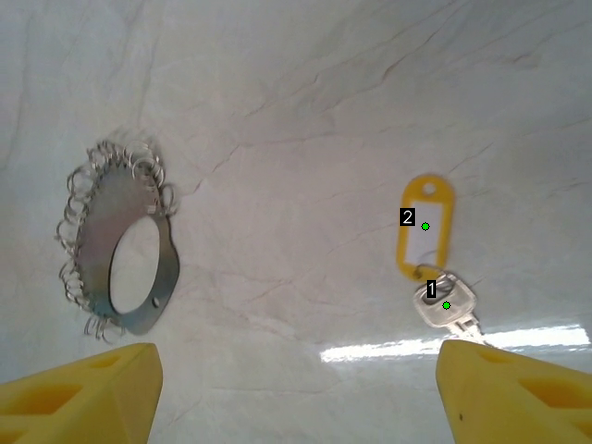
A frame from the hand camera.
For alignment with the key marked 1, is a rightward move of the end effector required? yes
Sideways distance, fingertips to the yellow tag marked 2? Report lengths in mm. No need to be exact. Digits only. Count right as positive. 59
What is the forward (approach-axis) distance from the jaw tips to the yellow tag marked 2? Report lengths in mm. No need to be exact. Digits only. 79
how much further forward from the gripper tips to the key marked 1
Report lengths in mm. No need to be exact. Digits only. 65
